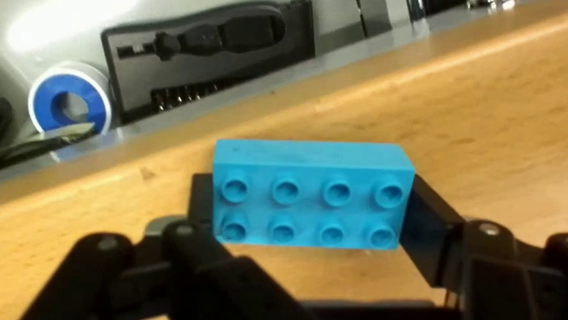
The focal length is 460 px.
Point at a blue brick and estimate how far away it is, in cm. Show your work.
Pixel: (313, 201)
Edge pixels: (213, 190), (408, 197)
Size in the image = sqrt((408 - 213)**2 + (197 - 190)**2) = 195 px
True size ~ 6.4 cm
Depth = focal length * true size / size in the image = 460 * 6.4 / 195 = 15.1 cm
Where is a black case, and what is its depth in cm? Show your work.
Pixel: (210, 66)
Edge pixels: (109, 77), (314, 37)
Size in the image = sqrt((314 - 109)**2 + (77 - 37)**2) = 209 px
True size ~ 12.7 cm
Depth = focal length * true size / size in the image = 460 * 12.7 / 209 = 28.0 cm
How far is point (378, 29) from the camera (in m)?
0.275
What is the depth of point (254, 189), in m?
0.152
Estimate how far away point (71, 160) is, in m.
0.213
